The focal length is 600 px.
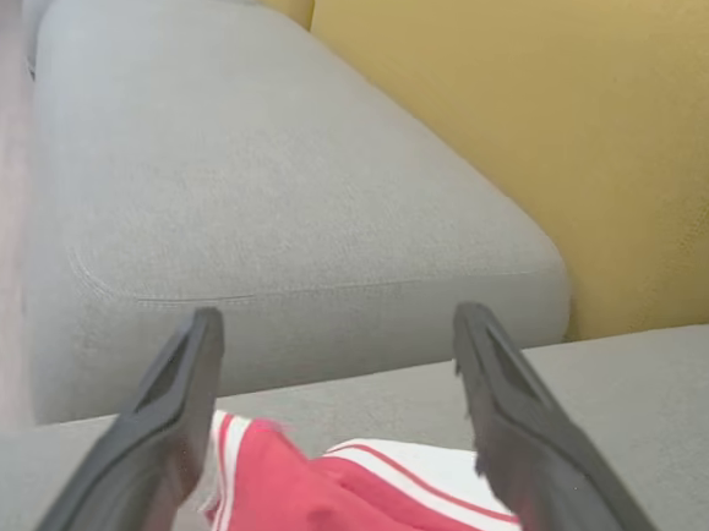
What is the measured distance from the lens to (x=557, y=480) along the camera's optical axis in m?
0.070

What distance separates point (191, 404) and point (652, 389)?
45.0 cm

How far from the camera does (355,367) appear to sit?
0.565 metres

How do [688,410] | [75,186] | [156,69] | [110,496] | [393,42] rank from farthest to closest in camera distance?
[393,42] → [156,69] → [75,186] → [688,410] → [110,496]

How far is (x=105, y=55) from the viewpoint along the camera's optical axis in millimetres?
879

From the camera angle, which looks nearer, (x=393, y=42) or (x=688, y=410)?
(x=688, y=410)

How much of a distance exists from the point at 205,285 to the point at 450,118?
601 millimetres

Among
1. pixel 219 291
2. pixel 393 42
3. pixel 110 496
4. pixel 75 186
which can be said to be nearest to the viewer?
pixel 110 496

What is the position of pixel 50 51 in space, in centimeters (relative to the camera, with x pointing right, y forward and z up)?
(-50.5, 97.3, 35.6)

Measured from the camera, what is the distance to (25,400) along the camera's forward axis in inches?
30.40

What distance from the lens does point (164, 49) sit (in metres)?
0.925

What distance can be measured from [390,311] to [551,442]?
1.639 feet

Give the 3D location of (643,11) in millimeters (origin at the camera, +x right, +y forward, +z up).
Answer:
(321, 671, 283)

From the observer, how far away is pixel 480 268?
0.628 meters

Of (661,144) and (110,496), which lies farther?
(661,144)

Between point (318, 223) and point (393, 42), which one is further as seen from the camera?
point (393, 42)

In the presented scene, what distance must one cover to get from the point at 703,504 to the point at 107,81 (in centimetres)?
80.3

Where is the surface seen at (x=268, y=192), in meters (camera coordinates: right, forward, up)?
(-0.088, 0.611, 0.075)

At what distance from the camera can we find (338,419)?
1.215ft

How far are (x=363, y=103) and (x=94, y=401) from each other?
622mm

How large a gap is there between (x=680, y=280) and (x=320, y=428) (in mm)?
499

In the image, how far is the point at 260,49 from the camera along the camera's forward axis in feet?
3.425

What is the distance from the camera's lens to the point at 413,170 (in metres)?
0.740
